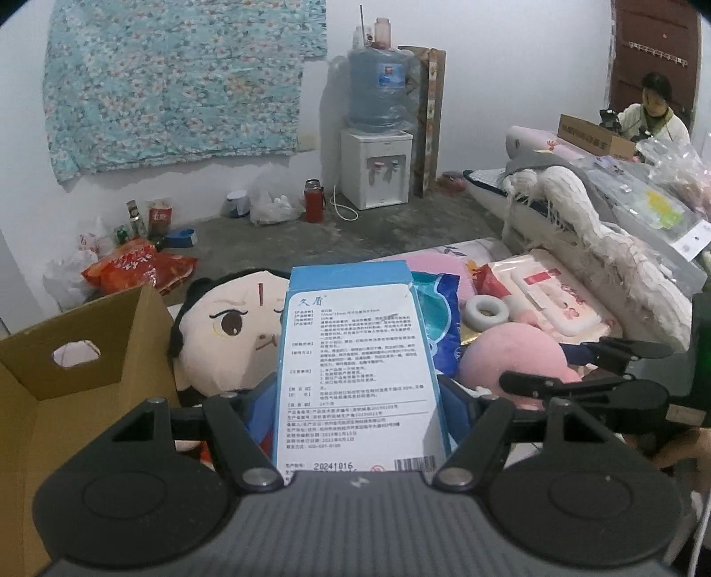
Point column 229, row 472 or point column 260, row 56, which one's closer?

point column 229, row 472

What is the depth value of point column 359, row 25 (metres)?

1.045 meters

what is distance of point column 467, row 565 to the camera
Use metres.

0.038 meters

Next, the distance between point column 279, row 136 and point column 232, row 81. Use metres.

0.326 meters

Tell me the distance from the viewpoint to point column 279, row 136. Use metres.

1.312 meters

